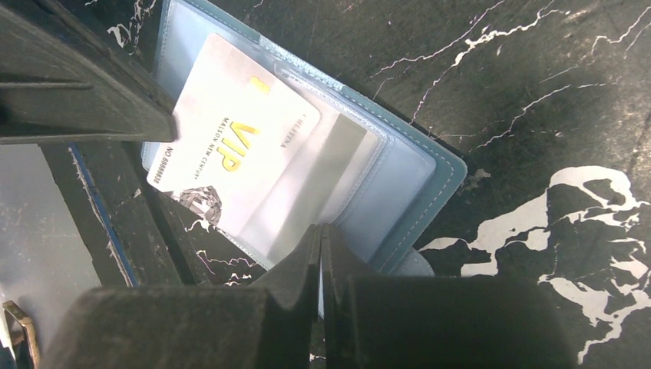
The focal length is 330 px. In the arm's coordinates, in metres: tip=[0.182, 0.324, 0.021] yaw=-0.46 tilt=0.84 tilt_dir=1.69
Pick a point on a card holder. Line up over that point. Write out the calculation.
Card holder: pixel (385, 195)
Where the gripper would land: (333, 224)
Error right in the picture ≈ 0.030 m
Error up in the picture ≈ 0.019 m
Picture right, in the arm's axes = (cos(yaw), sin(yaw)) = (cos(-0.46), sin(-0.46)) = (0.896, -0.444)
Picture up, in the arm's axes = (-sin(yaw), cos(yaw)) = (0.444, 0.896)
Move = error right × picture right + error up × picture up = 0.030 × (0.896, -0.444) + 0.019 × (0.444, 0.896) = (0.035, 0.004) m
Target = tip + move = (0.182, 0.324) + (0.035, 0.004) = (0.217, 0.328) m
Length of the move = √(0.035² + 0.004²) = 0.035 m
Lined up before the move (within 0.02 m)? 0.035 ≥ 0.02, so no
